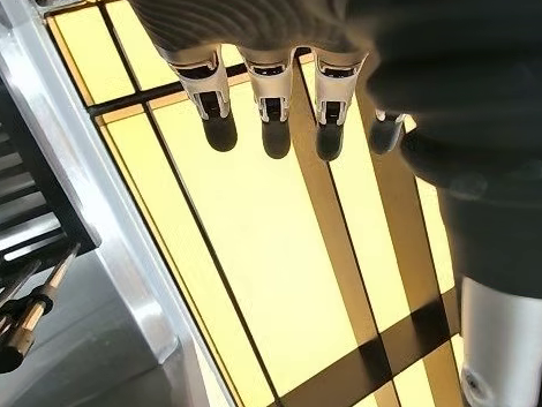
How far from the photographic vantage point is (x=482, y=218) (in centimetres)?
5.9

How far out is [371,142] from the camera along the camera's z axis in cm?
16.7

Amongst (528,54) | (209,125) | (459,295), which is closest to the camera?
(528,54)

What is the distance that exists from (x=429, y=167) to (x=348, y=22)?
0.030m

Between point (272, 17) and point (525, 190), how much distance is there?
0.060 meters

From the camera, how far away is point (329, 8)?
0.069 metres

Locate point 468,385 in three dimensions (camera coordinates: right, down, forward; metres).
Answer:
(0.041, 0.038, 0.070)

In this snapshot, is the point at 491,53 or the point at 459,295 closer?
the point at 491,53

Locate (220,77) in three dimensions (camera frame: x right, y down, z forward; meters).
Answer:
(-0.018, -0.045, 0.134)

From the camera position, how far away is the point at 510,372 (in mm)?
63

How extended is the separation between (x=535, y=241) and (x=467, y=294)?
17mm

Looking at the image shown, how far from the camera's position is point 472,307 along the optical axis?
0.220ft

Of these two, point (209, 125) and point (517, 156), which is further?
point (209, 125)

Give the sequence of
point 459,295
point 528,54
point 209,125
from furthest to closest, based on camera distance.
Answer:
point 209,125 → point 459,295 → point 528,54

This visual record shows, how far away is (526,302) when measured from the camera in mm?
58

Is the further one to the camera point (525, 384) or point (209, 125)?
point (209, 125)

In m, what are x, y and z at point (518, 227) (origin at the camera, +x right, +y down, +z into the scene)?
(0.040, 0.004, 0.056)

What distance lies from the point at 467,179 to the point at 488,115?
0.010 m

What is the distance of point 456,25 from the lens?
53 mm

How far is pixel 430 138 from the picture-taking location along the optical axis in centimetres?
6.1

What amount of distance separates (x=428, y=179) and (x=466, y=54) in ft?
0.068

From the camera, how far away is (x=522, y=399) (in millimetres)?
63
